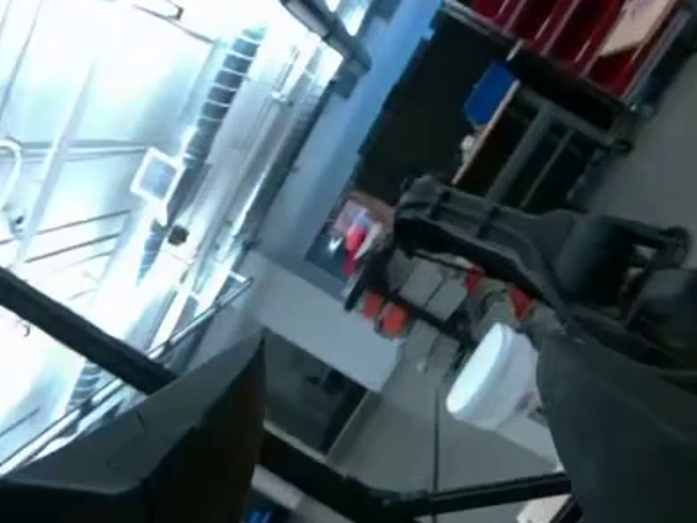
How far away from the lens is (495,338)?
2.394 meters

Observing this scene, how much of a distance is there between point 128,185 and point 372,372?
269.6 centimetres

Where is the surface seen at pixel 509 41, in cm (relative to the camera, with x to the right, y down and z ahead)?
(116.3, -159.0, 414.6)

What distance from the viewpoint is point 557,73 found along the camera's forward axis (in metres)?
4.025

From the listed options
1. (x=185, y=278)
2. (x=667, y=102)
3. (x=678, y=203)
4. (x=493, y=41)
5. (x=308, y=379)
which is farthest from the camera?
(x=308, y=379)

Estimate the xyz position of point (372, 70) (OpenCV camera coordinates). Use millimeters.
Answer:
(199, -1603, 4812)

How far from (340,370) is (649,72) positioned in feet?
11.505

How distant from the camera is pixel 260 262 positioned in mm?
5302

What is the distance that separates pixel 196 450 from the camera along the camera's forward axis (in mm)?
70

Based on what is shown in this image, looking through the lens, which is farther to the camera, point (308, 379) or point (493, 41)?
point (308, 379)

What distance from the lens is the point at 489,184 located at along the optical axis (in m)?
4.301

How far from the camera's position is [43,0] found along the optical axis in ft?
8.486

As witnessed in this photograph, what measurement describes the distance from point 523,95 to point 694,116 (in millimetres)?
1145

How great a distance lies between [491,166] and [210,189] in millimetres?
2247

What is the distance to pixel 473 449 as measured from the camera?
349.7cm

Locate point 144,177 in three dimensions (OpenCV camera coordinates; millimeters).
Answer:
(-1465, -606, 4109)

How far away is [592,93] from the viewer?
402.1 centimetres

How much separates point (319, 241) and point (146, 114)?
6.168 ft

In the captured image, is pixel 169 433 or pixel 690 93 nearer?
pixel 169 433

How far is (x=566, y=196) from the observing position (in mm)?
4237

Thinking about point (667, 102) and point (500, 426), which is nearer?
point (500, 426)

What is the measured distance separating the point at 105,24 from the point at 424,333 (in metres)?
2.288

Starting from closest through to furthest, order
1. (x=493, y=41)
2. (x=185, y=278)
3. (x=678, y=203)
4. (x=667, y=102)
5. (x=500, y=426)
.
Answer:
(x=500, y=426) < (x=678, y=203) < (x=667, y=102) < (x=493, y=41) < (x=185, y=278)
